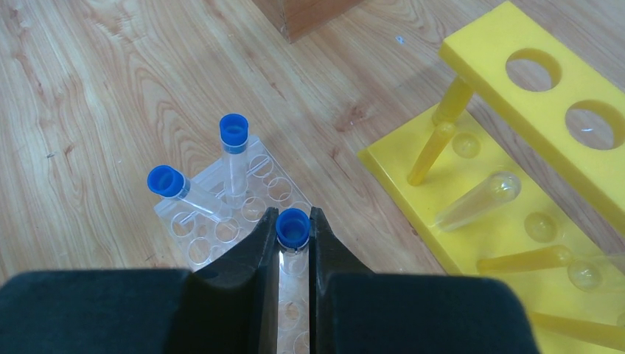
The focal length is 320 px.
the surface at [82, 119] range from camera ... 254 mm
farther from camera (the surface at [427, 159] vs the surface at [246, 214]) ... The surface at [246, 214]
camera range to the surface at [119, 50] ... 275 mm
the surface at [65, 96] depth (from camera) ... 264 mm
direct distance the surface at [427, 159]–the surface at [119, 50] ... 272 mm
